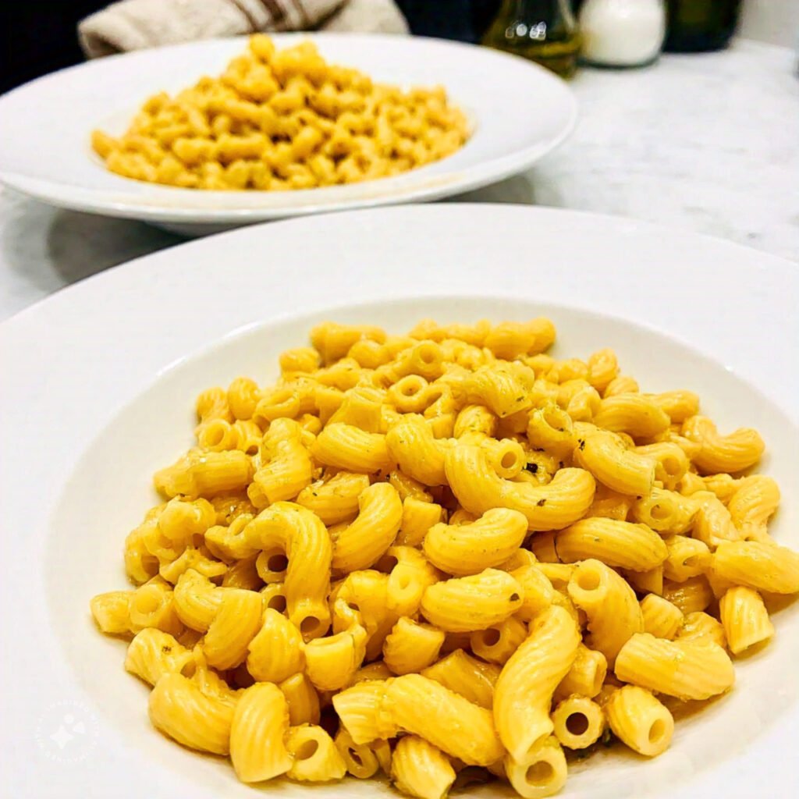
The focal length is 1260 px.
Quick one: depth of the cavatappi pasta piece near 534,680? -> 30.1cm
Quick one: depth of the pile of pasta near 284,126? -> 55.9cm
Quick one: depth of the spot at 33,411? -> 38.1cm
